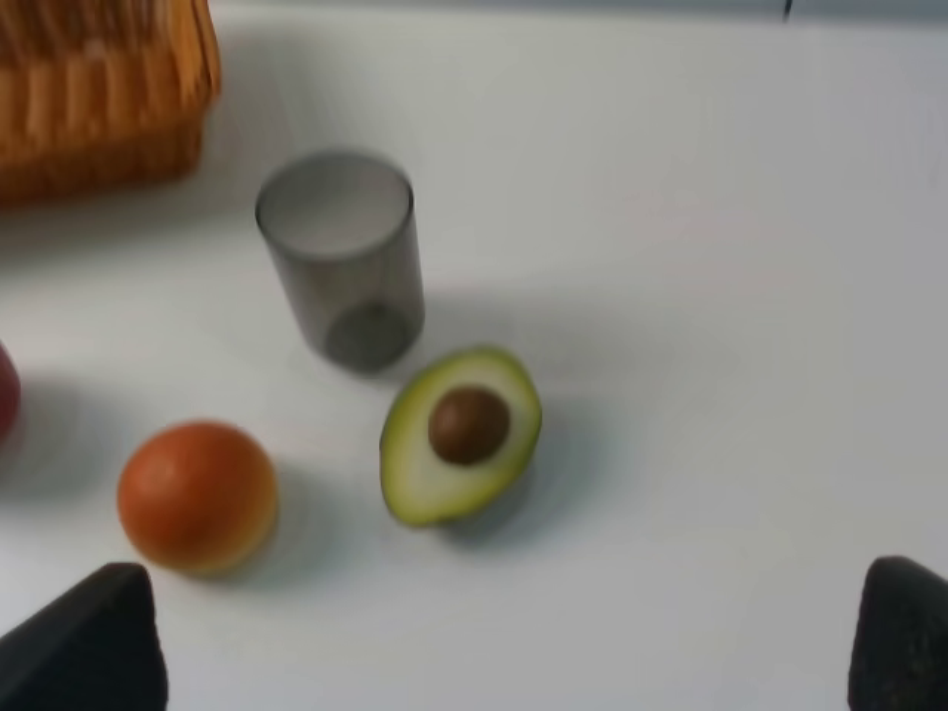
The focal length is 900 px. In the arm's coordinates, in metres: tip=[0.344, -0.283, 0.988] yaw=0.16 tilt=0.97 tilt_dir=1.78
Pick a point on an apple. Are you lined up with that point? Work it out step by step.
Apple: pixel (8, 391)
Going straight down, the gripper lands: below the image
Offset right in the image ≈ -0.224 m
Offset up in the image ≈ 0.176 m
Image right, in the arm's axes = (cos(yaw), sin(yaw)) = (cos(0.16), sin(0.16)) = (0.987, 0.159)
Image up, in the arm's axes = (-sin(yaw), cos(yaw)) = (-0.159, 0.987)
Move = offset right × image right + offset up × image up = -0.224 × (0.987, 0.159) + 0.176 × (-0.159, 0.987) = (-0.249, 0.138) m
Target = tip + move = (0.344, -0.283) + (-0.249, 0.138) = (0.095, -0.145) m
Length of the move = √((-0.249)² + 0.138²) = 0.285 m
Lined up (within 0.02 m)? 0.285 ≥ 0.02, so no
